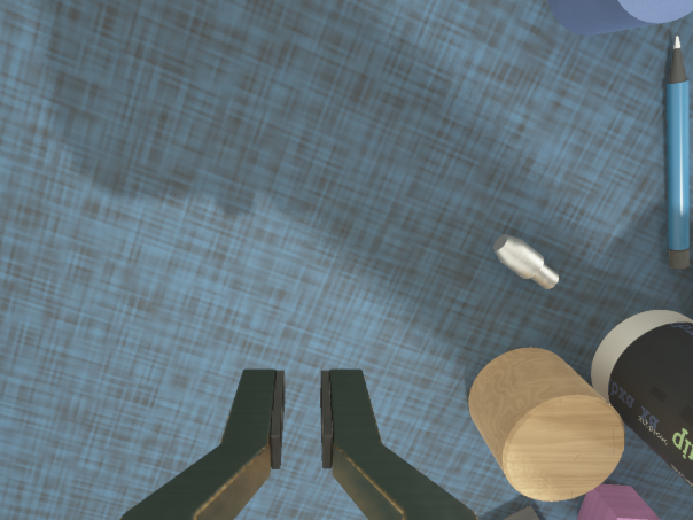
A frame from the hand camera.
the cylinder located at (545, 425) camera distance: 22.3 cm.
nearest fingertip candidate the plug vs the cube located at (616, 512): The plug.
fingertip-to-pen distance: 19.9 cm.
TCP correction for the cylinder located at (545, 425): 10.3 cm to the right / 5.9 cm down.
